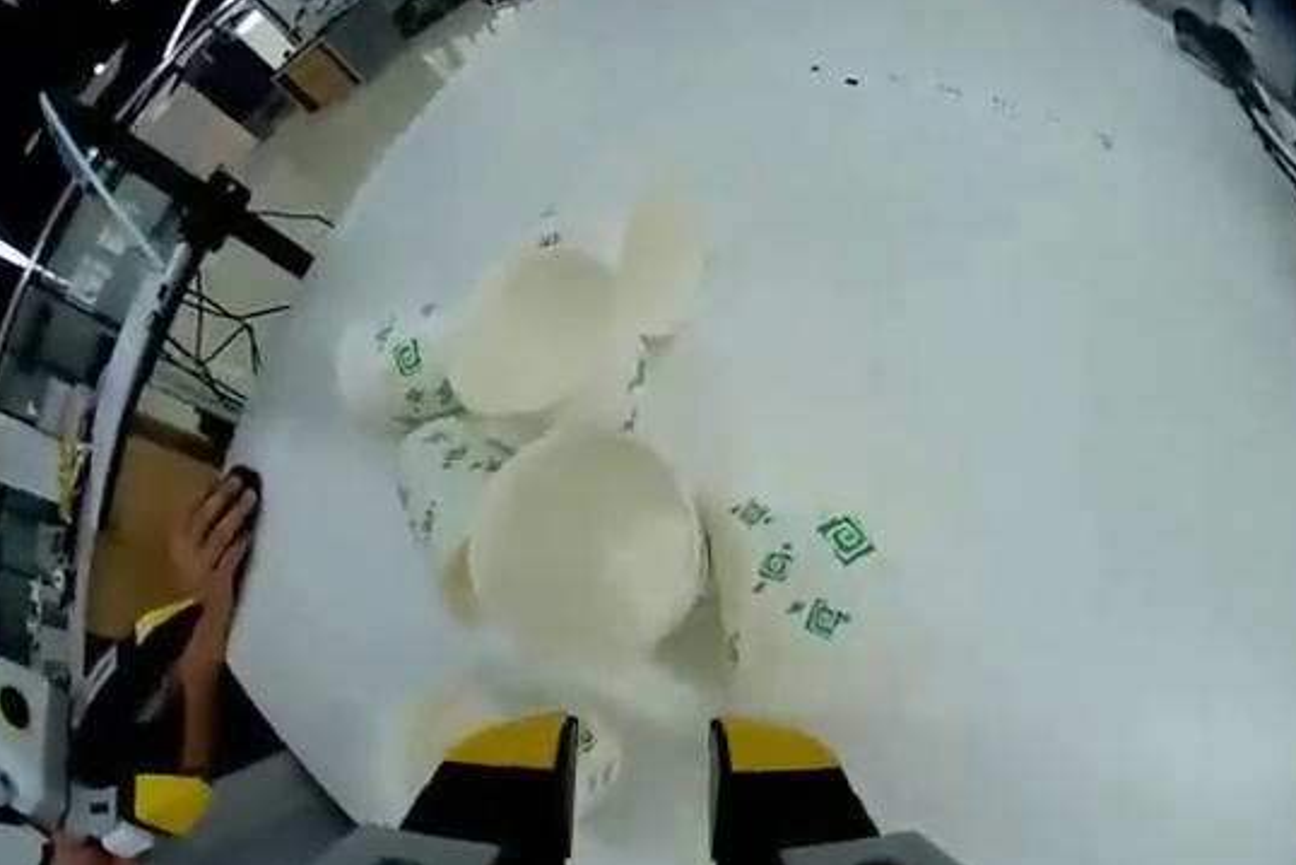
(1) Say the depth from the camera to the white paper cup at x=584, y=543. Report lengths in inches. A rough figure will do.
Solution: approx. 6 inches
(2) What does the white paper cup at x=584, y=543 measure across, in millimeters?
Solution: approx. 72 millimeters
